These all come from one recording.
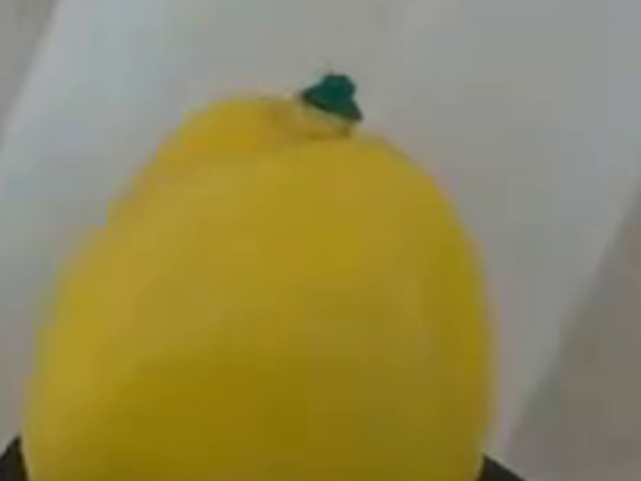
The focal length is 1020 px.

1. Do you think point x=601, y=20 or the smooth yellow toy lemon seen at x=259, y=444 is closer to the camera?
I'd say the smooth yellow toy lemon seen at x=259, y=444.
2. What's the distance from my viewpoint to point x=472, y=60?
About 15.7cm.
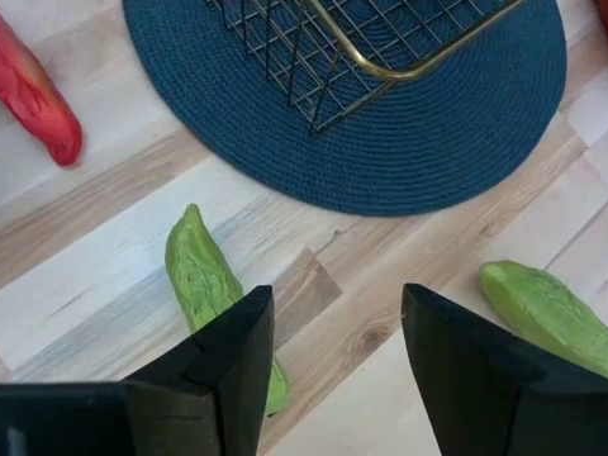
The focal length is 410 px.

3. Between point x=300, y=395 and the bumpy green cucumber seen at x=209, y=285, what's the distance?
Straight line: 9.6cm.
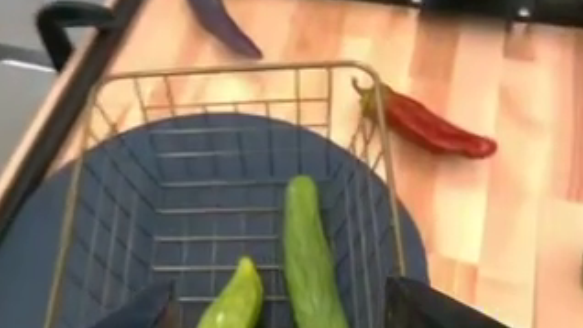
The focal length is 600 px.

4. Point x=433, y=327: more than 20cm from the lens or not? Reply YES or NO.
NO
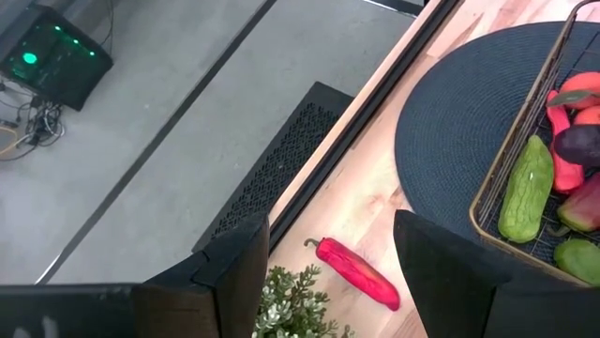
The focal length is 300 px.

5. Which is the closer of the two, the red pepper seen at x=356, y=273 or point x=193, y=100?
It looks like the red pepper seen at x=356, y=273 is nearer.
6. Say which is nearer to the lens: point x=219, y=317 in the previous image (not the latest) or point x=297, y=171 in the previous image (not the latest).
The nearer one is point x=219, y=317 in the previous image (not the latest).
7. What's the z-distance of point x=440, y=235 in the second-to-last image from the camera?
Approximately 52.1cm.
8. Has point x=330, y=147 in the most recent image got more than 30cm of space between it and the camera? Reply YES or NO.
YES
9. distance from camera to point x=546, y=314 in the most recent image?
Roughly 4.7cm.
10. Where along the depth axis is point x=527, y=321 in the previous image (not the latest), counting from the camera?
Close to 47.6cm.
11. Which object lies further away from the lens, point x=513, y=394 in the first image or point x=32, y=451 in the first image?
That's point x=513, y=394 in the first image.
